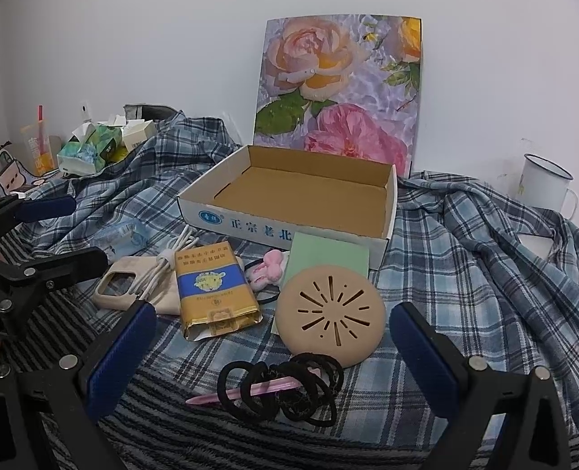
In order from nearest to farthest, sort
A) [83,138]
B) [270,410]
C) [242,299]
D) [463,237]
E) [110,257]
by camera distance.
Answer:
[270,410] → [242,299] → [110,257] → [463,237] → [83,138]

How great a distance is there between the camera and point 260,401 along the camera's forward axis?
0.510 feet

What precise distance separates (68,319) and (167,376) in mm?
97

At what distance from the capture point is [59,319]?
0.512 feet

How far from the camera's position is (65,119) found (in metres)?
0.898

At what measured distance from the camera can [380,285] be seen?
0.244 m

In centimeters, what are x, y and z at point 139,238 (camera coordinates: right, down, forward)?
(-17.2, 0.6, 28.6)

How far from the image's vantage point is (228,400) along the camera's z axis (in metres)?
0.124

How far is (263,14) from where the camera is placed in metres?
0.443

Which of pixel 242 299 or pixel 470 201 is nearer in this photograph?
pixel 242 299

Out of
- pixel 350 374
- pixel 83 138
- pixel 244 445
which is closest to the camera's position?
pixel 244 445

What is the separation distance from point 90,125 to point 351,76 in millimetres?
512

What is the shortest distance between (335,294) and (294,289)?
0.101ft

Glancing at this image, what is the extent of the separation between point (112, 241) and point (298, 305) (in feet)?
0.726

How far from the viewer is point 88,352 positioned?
6.3 cm

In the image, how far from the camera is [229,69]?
1.776ft

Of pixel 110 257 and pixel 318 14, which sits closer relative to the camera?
pixel 110 257

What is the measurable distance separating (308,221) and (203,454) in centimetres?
26.8

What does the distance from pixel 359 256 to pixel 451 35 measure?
1.501 ft

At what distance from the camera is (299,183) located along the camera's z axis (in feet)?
1.339

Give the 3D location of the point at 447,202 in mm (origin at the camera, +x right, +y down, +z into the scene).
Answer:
(207, -40, 318)

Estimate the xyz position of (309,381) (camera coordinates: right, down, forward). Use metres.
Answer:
(0.013, 0.085, 0.145)

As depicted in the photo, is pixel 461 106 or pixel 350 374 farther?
pixel 461 106
